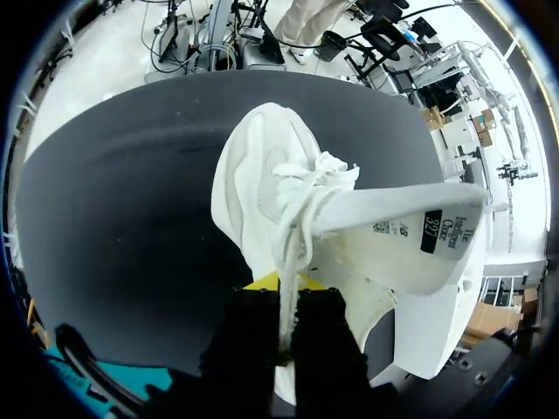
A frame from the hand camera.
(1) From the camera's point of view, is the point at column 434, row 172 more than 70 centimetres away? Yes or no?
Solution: No.
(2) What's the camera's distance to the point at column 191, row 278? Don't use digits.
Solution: Eighteen centimetres.
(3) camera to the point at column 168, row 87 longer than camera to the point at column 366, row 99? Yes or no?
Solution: No.
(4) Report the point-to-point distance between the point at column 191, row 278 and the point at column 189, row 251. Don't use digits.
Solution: Three centimetres.
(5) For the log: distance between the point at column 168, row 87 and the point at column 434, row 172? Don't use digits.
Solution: Sixty-six centimetres.
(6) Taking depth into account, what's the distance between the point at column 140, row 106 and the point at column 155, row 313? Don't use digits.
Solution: Twenty-eight centimetres.
